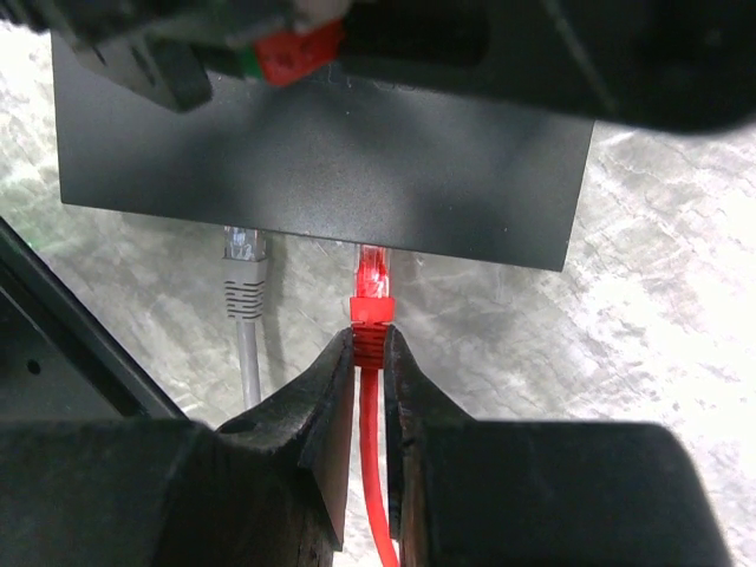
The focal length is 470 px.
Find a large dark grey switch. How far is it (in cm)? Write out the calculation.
Pixel: (334, 156)
Opposite edges: (57, 116), (579, 187)
Size in pixels = √((579 - 57)² + (187 - 116)²) = 527 px
Actual size ≈ 15.0 cm
Depth = focal length · actual size / size in pixels = 470 · 15.0 / 527 = 13.4 cm
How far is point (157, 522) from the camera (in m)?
0.03
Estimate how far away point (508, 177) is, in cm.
12.8
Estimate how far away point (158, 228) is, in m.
0.17
